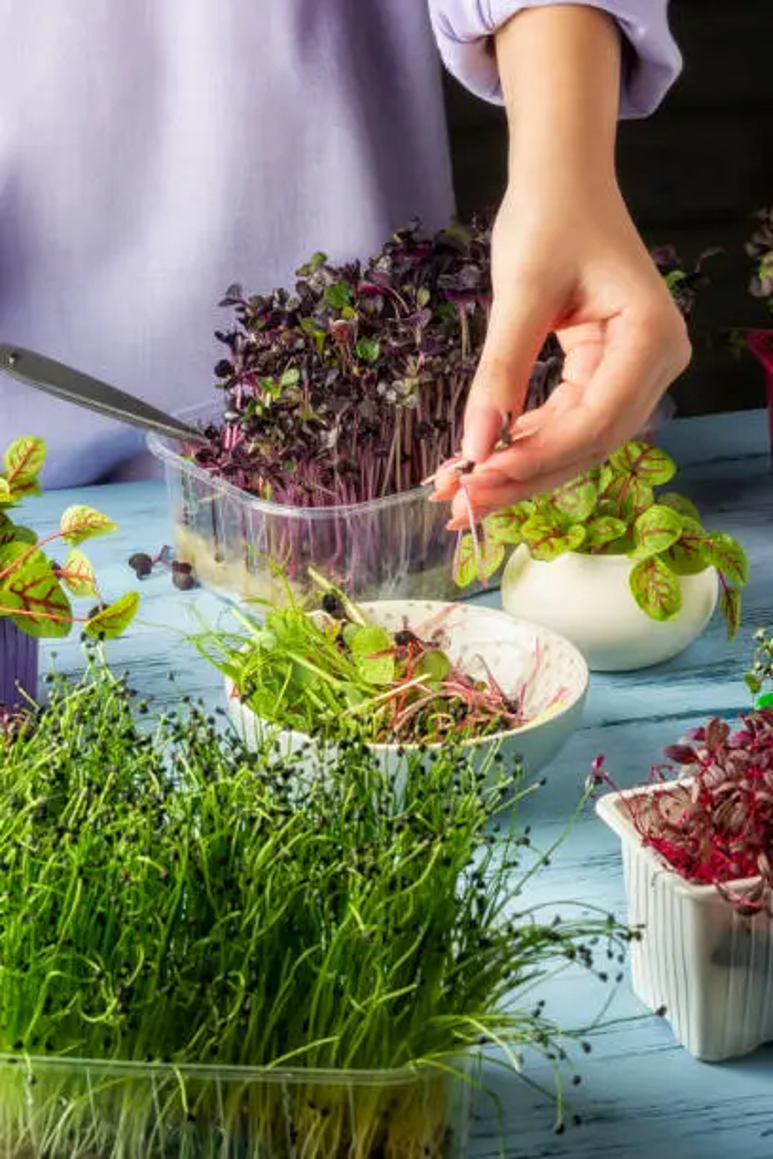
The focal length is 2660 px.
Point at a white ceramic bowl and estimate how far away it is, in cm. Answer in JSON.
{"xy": [480, 654], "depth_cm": 100.5}
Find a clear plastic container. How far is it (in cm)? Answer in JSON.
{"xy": [307, 536], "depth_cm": 107.5}
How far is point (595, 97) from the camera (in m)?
0.951
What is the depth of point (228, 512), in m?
1.100
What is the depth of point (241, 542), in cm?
109.9
